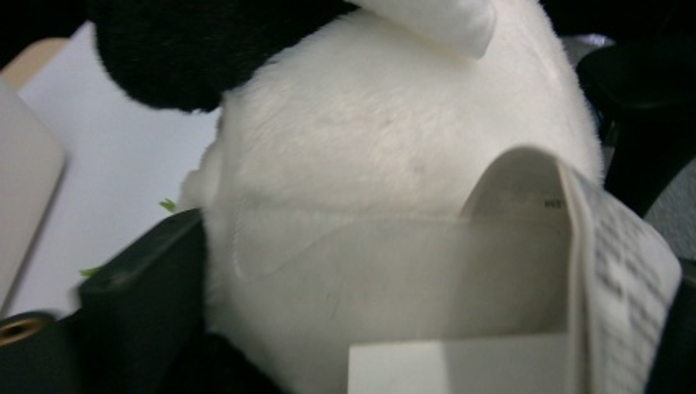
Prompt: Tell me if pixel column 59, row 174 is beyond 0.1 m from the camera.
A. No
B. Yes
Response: B.

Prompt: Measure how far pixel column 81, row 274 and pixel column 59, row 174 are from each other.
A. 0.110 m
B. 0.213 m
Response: A.

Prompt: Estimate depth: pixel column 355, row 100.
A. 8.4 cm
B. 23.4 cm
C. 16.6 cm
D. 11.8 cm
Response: A.

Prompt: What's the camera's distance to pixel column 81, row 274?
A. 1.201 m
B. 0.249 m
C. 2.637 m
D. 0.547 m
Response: B.

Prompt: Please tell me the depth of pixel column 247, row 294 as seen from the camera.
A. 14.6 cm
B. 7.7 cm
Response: B.

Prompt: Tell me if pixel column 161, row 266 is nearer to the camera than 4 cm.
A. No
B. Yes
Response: A.

